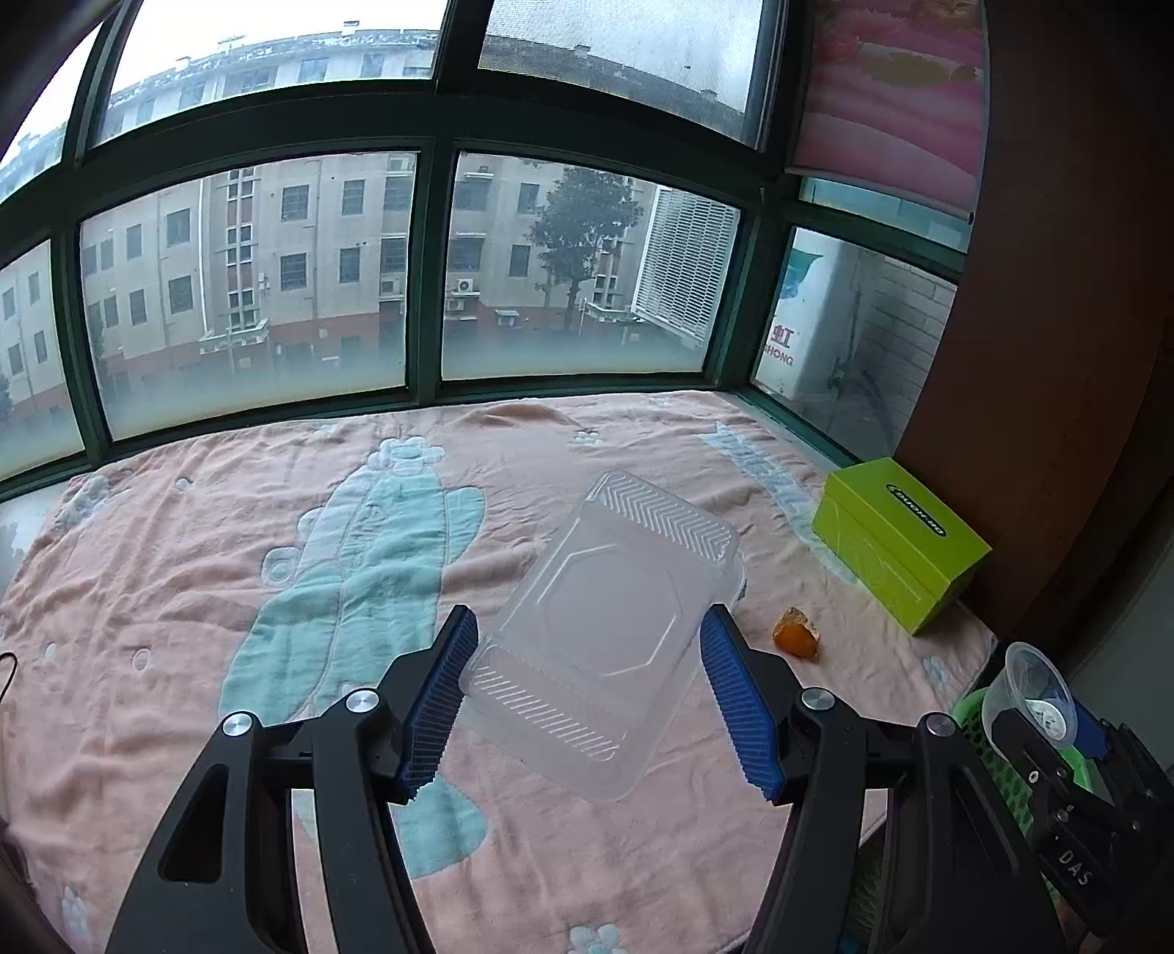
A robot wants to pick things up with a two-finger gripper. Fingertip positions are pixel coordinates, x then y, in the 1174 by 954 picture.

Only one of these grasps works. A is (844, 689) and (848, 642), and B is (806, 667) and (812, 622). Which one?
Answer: B

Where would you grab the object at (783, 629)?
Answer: [[766, 622], [824, 652]]

